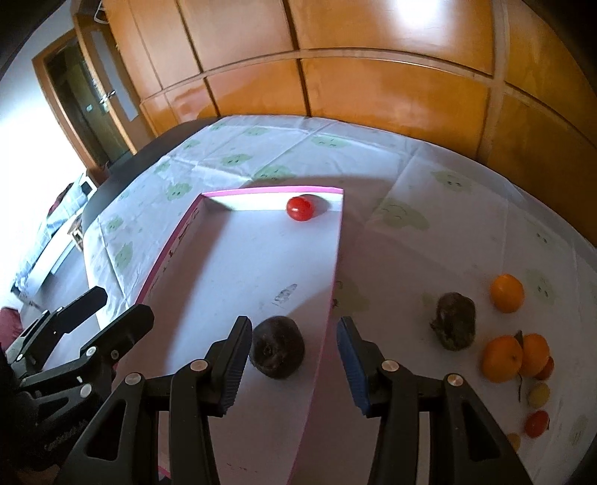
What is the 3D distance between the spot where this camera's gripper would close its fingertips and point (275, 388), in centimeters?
6.7

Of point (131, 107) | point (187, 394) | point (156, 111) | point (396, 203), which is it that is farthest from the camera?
point (131, 107)

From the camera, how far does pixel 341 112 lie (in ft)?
1.30

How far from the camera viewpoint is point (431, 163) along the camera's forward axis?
10.83 inches

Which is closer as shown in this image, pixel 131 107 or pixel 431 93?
pixel 431 93

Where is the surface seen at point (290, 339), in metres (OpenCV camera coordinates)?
(-0.002, 0.054, 0.150)

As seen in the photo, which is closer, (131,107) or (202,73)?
(202,73)

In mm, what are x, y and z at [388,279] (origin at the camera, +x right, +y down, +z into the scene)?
(84, 17, 191)

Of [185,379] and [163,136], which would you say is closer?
[185,379]

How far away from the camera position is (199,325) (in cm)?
19.5

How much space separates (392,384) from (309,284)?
0.463ft

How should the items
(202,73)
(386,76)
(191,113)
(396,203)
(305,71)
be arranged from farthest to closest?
(191,113)
(202,73)
(305,71)
(386,76)
(396,203)

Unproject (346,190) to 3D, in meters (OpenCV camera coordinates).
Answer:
(0.064, -0.086, 0.266)

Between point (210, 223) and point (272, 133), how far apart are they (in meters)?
0.25

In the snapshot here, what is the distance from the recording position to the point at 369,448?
0.12 metres

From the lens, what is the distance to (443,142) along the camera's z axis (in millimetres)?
302

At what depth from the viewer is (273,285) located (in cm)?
20.6

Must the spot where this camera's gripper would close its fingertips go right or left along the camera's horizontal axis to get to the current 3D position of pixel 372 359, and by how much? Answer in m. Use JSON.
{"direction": "right", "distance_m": 0.028}

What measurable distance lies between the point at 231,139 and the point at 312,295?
405mm

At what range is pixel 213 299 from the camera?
8.26 inches

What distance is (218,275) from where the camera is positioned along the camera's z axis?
22.4 cm

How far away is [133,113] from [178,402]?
2390 millimetres

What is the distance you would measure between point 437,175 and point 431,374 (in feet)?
0.85

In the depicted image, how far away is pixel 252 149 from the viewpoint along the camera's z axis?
377 mm

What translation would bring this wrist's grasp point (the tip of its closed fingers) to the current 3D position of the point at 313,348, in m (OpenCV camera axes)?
(0.014, 0.031, 0.038)

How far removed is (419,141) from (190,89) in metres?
0.76

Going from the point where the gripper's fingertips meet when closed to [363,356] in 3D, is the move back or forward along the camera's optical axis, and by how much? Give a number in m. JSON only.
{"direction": "back", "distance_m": 0.051}
